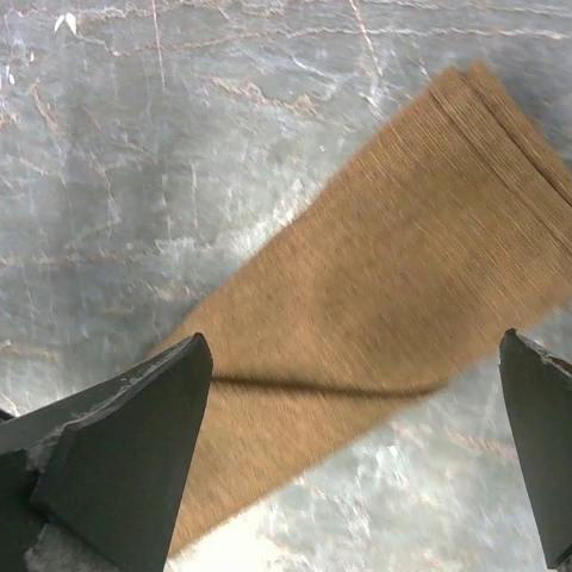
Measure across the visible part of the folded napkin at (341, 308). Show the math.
True size ≈ 9.0 cm
Edge pixels: (287, 225), (406, 407)
Size in the image = √((406 - 287)² + (407 - 225)²) = 217 px
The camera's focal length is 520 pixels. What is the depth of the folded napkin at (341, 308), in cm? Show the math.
Distance from the camera = focal length · true size / size in the image = 520 · 9.0 / 217 = 21.6 cm
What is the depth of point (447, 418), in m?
0.213
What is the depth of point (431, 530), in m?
0.222
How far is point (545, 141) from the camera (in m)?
0.184
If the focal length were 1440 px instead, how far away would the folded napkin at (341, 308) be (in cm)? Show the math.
Distance from the camera = focal length · true size / size in the image = 1440 · 9.0 / 217 = 59.7 cm
